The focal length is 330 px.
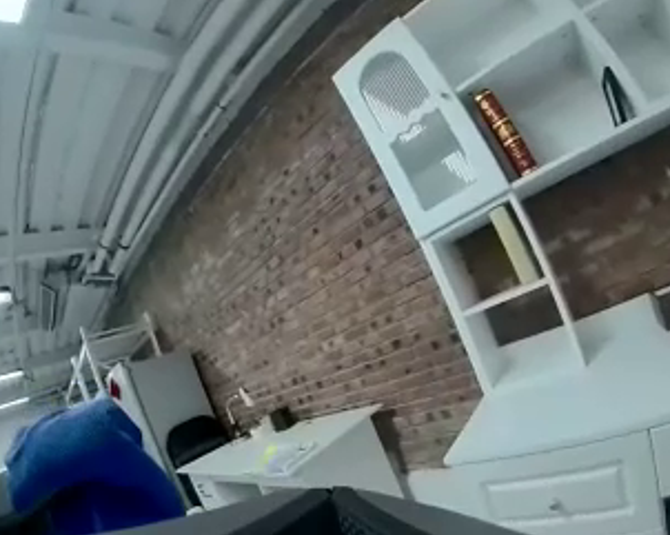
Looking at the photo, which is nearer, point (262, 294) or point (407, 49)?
point (407, 49)

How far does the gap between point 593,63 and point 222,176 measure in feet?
6.445

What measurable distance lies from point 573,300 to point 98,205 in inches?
132.39

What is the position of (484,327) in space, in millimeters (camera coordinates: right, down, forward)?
(518, 195, 1090)

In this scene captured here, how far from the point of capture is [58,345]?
4.157 m

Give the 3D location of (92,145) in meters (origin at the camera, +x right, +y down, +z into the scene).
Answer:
(-1.677, -0.911, 2.055)

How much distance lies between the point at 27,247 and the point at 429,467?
347.9cm

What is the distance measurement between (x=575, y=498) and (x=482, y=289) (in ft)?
2.700

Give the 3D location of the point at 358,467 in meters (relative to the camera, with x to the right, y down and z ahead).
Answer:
(0.097, 0.808, 1.211)

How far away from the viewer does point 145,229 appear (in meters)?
2.556

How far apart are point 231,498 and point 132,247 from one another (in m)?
2.189

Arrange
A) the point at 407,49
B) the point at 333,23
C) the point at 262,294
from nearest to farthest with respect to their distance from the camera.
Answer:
the point at 407,49 → the point at 333,23 → the point at 262,294

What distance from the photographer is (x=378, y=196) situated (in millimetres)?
1466

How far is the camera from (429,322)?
1346mm

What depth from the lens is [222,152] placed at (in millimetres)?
2109

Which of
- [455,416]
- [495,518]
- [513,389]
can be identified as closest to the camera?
[495,518]

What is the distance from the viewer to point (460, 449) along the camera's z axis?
0.643 metres

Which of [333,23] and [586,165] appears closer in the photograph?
[586,165]

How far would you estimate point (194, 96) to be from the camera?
172.9 cm

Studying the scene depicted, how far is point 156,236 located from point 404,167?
8.144ft

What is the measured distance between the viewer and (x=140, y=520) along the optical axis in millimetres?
144

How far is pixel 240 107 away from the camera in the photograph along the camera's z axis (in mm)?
1976

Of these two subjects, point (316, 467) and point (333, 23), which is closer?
point (316, 467)
